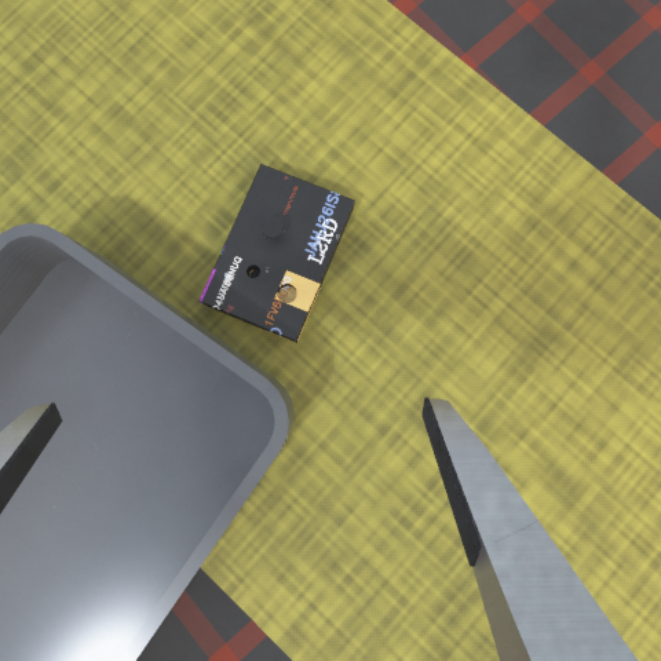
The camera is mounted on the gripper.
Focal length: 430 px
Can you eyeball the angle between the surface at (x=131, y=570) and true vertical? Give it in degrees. 90 degrees
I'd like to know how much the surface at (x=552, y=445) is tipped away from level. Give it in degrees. 0 degrees
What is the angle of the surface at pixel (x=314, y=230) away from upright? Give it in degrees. 90 degrees
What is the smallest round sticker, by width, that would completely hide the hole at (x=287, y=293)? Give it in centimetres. 1 centimeter
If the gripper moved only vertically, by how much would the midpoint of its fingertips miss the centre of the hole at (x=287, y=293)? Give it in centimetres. 5 centimeters
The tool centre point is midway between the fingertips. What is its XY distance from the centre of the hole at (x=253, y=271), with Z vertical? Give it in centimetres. 6 centimeters
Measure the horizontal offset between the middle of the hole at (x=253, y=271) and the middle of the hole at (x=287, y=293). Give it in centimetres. 2 centimeters
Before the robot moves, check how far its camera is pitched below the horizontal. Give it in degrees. 83 degrees
